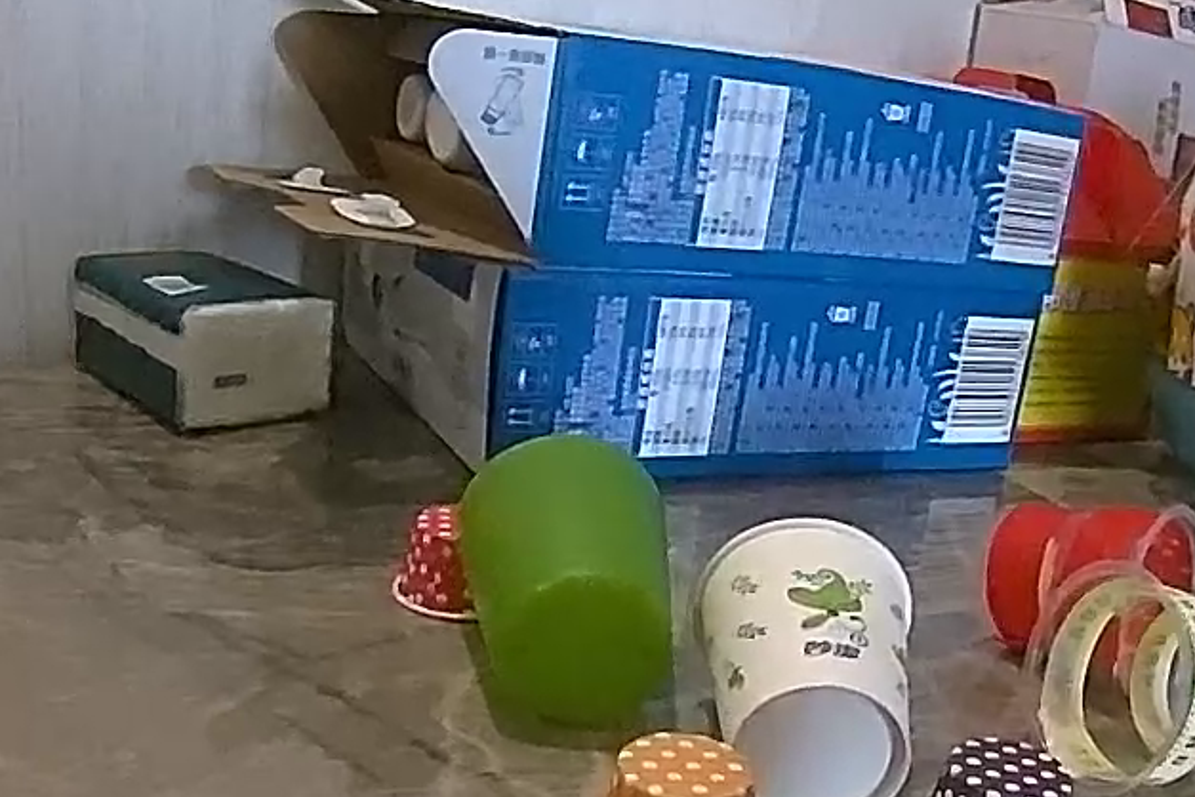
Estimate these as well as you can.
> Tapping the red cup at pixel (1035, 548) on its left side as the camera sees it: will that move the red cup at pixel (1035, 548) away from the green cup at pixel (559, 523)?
yes
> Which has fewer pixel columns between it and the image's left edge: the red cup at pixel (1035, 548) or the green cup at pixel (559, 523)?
the green cup
